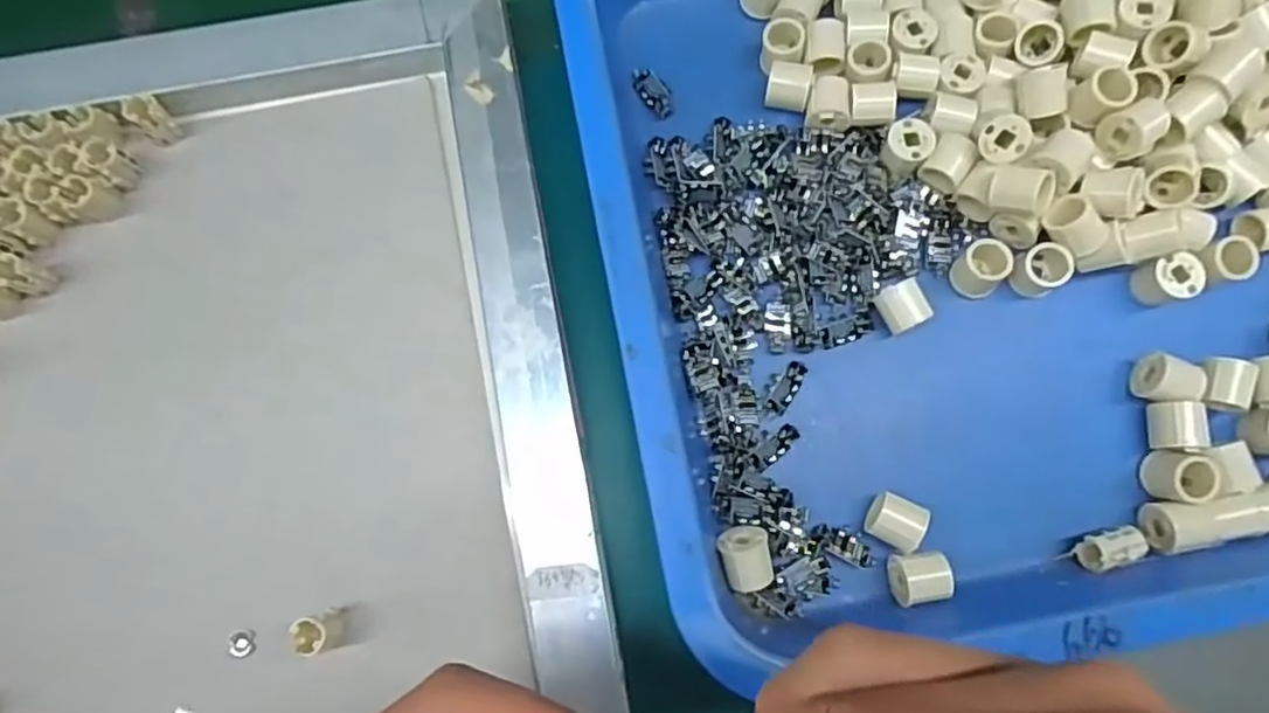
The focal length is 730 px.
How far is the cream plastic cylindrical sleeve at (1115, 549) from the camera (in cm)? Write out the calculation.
Opposite edges: (1075, 560), (1146, 539)
True size ≈ 2.9 cm
Size in pixels = √((1146 − 1075)² + (560 − 539)²) = 74 px
Distance = focal length × true size / size in pixels = 730 × 2.9 / 74 = 28.6 cm
